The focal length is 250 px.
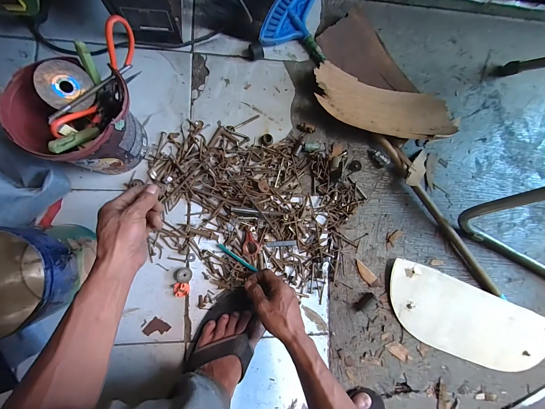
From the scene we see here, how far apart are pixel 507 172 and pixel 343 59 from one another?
19.09 inches

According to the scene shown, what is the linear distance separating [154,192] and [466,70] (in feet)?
2.509

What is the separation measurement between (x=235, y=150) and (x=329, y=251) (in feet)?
0.980

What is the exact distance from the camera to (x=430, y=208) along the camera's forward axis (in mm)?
564

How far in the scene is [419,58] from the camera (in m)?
0.603

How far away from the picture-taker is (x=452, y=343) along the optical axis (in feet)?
1.848

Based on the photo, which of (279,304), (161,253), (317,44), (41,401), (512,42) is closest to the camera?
(41,401)

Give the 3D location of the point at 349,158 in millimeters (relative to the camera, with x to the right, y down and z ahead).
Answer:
(180, -107, 575)

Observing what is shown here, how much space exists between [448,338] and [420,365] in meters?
0.089

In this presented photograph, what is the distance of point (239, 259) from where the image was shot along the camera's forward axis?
49.6cm

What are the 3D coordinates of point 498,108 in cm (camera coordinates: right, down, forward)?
(55.5, -23.6, 60.7)

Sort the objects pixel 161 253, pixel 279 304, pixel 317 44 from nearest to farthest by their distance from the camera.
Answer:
pixel 279 304, pixel 161 253, pixel 317 44

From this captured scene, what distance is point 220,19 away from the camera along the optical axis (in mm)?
536

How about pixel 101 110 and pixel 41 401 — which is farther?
pixel 101 110

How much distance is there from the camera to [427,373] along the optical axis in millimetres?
553

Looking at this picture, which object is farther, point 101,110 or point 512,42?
point 512,42

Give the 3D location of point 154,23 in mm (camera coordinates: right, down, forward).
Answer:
(-224, -343, 467)

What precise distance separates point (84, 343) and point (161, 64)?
51.4 cm

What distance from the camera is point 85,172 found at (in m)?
0.482

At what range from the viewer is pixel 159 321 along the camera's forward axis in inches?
19.10

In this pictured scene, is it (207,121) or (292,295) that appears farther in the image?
(207,121)

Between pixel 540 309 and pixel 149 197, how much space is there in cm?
89.3

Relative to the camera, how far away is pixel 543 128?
0.619 metres
